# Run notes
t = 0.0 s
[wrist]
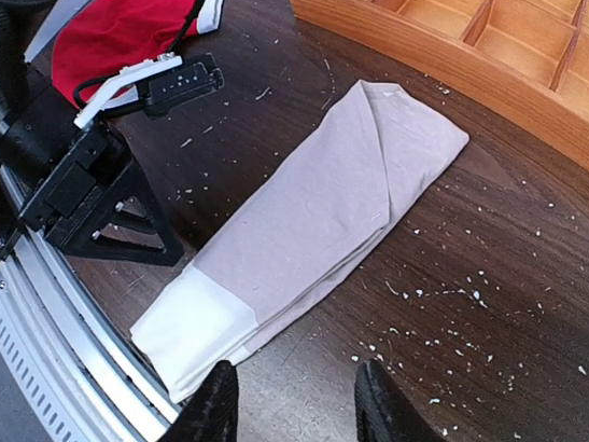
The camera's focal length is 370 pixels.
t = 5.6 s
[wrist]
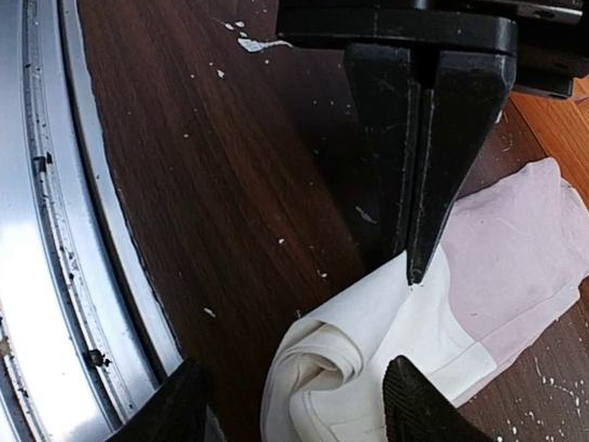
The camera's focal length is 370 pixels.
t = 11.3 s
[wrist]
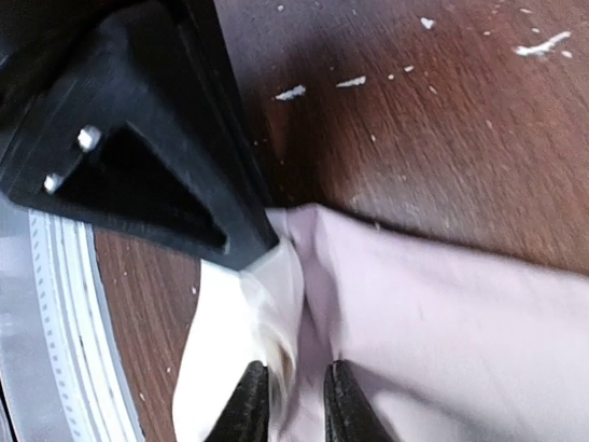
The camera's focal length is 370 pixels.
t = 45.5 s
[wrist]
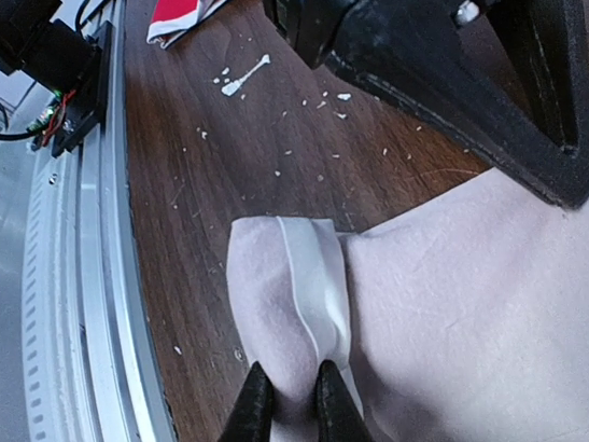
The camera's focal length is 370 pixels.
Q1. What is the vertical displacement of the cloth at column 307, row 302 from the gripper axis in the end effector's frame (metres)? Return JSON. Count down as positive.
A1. {"down_m": -0.022}

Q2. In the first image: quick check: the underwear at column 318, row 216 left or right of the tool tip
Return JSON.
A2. {"answer": "right"}

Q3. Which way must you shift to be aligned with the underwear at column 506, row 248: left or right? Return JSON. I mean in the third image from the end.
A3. {"answer": "right"}

